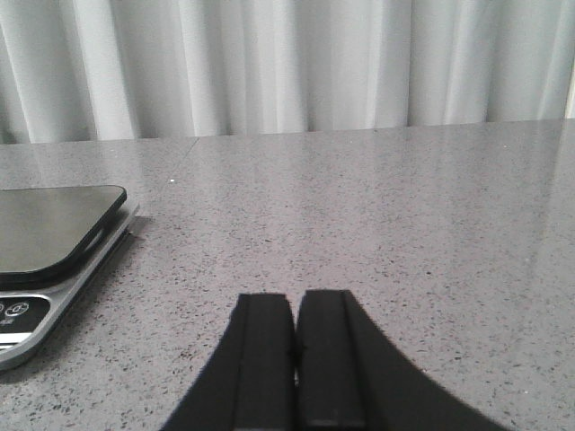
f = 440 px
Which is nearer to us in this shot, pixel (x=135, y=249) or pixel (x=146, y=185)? Pixel (x=135, y=249)
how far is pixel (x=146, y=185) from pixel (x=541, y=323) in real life Roughly 39.8 cm
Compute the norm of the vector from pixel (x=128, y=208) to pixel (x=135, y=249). Roughly 4.0 cm
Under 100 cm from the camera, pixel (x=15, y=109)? Yes
